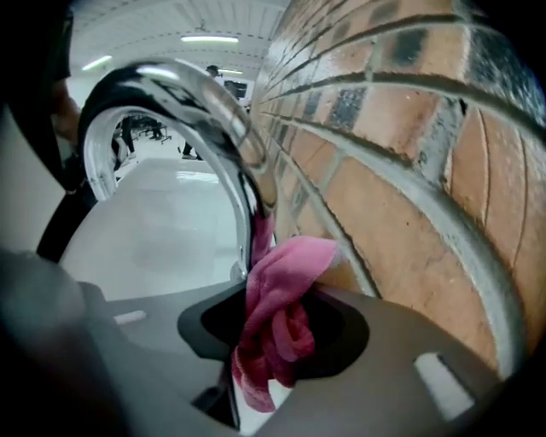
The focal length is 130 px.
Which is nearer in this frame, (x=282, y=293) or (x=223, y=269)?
(x=282, y=293)

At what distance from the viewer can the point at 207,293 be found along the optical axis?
0.064 m

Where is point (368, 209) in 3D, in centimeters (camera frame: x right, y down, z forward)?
(6.5, -0.4, 7.7)

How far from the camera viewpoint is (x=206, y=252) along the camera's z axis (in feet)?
0.876

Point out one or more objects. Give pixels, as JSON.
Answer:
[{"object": "pink cloth", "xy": [278, 316]}]

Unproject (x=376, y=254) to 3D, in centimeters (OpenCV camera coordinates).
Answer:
(6.5, 2.5, 6.8)

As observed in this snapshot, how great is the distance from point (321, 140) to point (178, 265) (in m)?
0.343

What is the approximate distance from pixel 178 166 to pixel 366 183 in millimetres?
614

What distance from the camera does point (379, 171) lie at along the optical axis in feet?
0.226

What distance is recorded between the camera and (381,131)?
6.3 centimetres

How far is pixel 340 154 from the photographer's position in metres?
0.103

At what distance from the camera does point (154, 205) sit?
0.999 ft

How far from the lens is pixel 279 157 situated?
0.894 feet

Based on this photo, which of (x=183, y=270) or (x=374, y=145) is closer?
(x=374, y=145)

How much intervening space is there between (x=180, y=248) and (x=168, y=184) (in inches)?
10.26

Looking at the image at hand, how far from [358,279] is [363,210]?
0.050 meters

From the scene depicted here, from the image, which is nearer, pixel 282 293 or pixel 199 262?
pixel 282 293

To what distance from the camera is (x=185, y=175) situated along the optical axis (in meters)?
0.420
